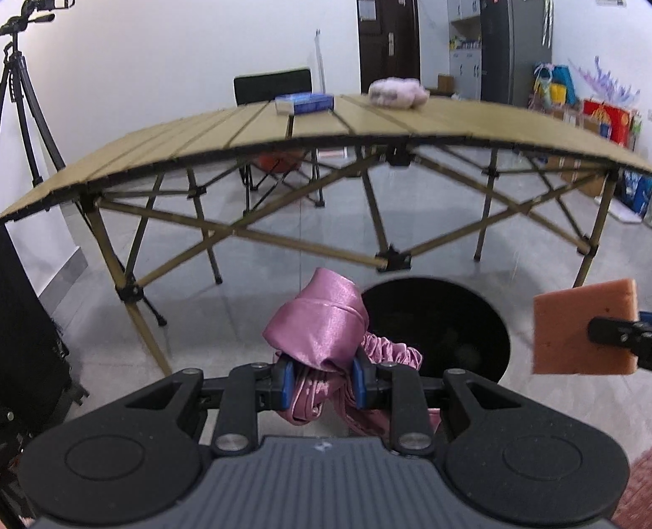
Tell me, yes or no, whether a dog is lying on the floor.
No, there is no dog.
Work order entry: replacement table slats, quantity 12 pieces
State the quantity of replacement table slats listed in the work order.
12 pieces
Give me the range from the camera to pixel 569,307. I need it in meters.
0.191 m.
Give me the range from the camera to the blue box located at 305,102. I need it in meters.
0.415 m.
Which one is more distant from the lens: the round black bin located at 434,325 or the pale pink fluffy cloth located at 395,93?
The round black bin.
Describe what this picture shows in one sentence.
A black gripper holds a bunched pink satin cloth near a round black bin, with a slatted tan folding table behind it in a white-walled room.
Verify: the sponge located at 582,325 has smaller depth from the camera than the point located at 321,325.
Nope.
